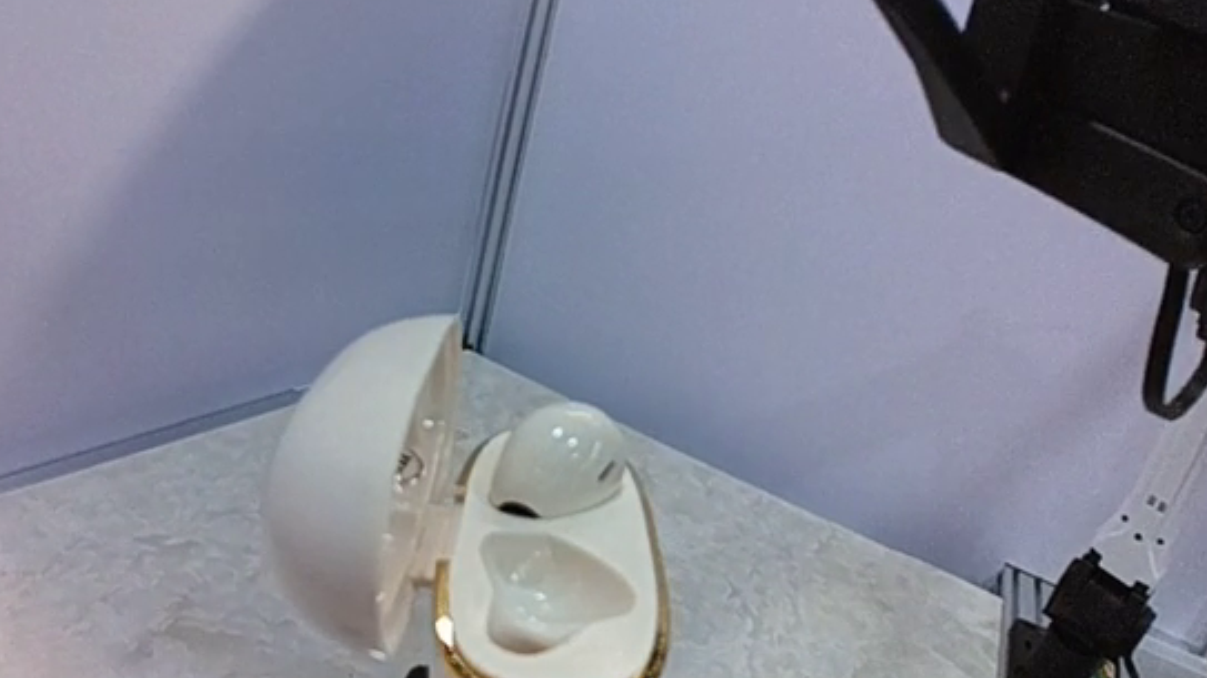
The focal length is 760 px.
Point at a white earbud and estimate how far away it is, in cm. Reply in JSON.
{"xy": [561, 465], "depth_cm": 8.3}
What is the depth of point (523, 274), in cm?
98.8
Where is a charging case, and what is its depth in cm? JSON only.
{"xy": [550, 607], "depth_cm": 6.7}
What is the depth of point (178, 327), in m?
0.633
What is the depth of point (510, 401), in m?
0.854
